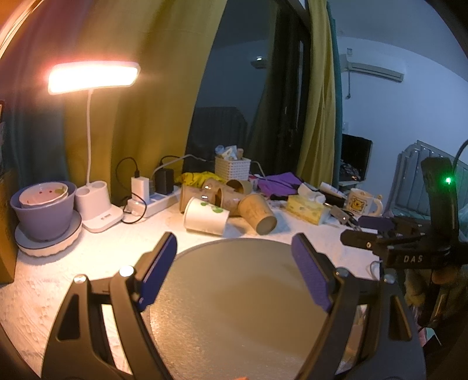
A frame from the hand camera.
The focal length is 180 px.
Q: From end to end, how long is the brown cup? I need it in inches. Answer in a sentence.
A: I'd guess 3.9 in.
Q: Width across the brown cup, please. I need it in inches. Tell me briefly.
A: The brown cup: about 2.4 in.
Q: Any idea how far the round grey mat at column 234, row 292 is from the brown cup at column 257, row 213? I need it in inches. Tell me briefly.
A: roughly 7.4 in
